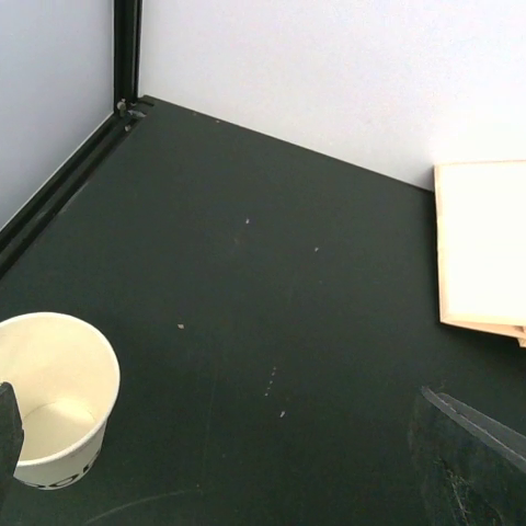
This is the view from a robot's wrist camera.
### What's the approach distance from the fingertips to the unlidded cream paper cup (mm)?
152mm.

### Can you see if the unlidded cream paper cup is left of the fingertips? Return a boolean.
True

